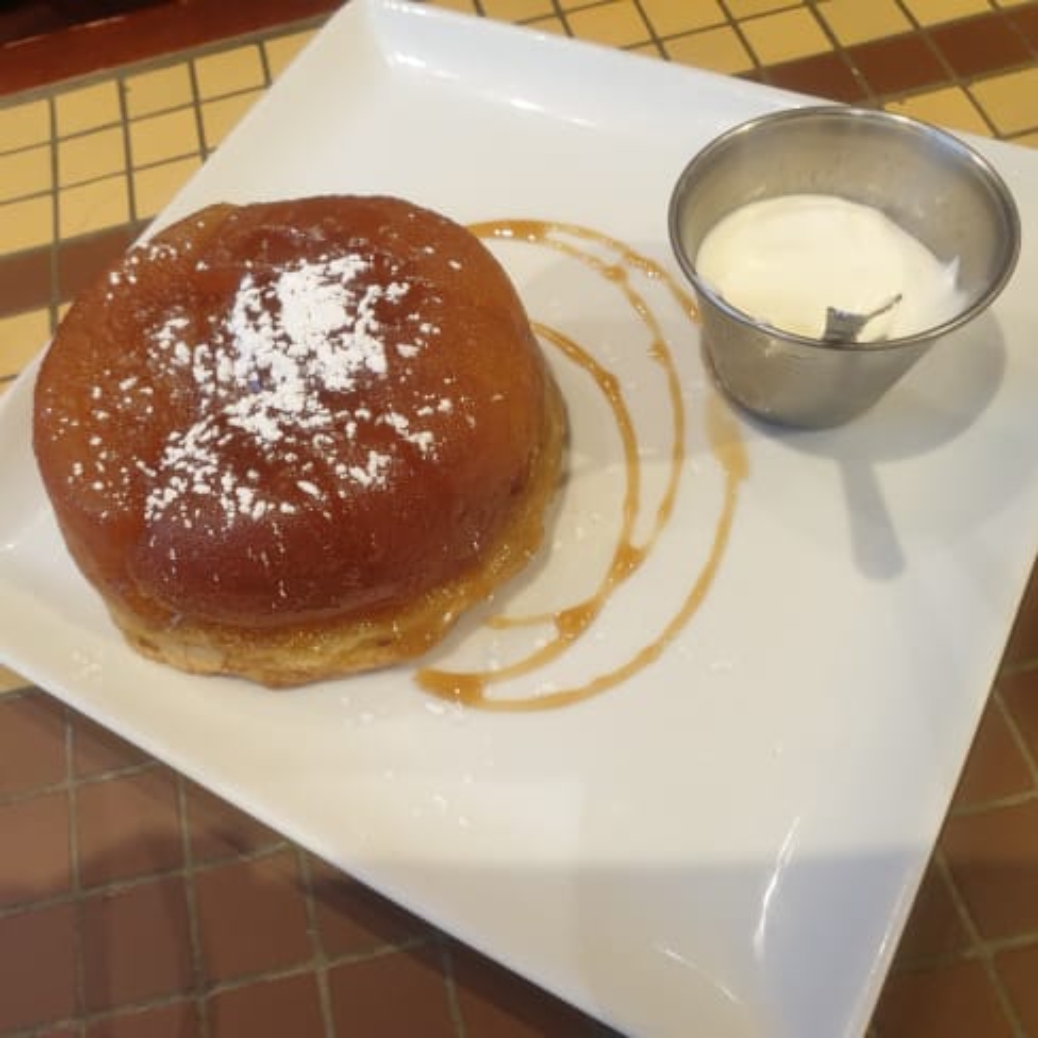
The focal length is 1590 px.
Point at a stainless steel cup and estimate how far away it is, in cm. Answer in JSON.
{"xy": [854, 175], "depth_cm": 31.2}
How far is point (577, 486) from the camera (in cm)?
30.9
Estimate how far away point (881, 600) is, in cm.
28.6
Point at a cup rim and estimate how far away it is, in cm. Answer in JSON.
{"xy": [873, 118], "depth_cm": 30.6}
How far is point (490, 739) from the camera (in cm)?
28.1
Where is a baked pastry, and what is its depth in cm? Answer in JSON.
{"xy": [298, 434], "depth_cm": 27.6}
